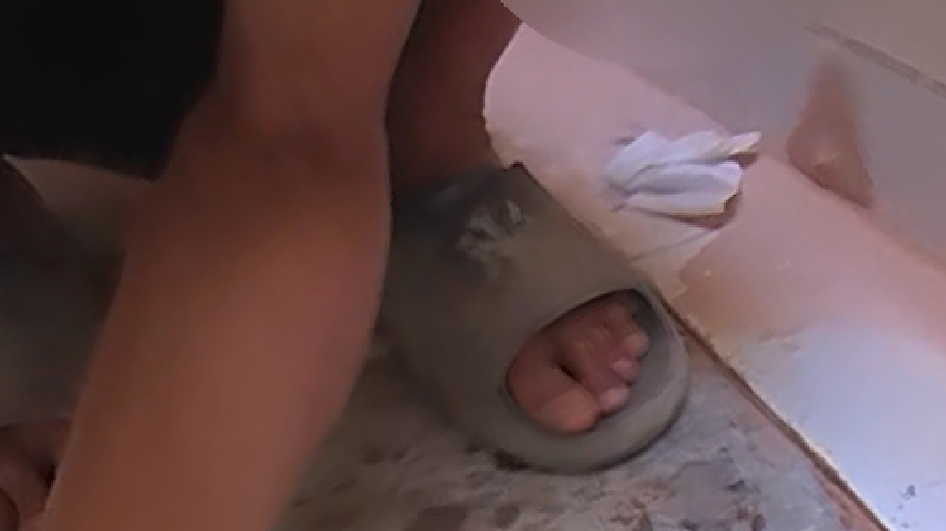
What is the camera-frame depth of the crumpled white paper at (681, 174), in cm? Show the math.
Edge pixels: (602, 174), (743, 174)
Physical size across the view ≈ 9.0 cm
Size in the image = 743 - 602 = 141 px
Focal length ≈ 1070 px
Depth = focal length · physical size / size in the image = 1070 · 9.0 / 141 = 68.3 cm
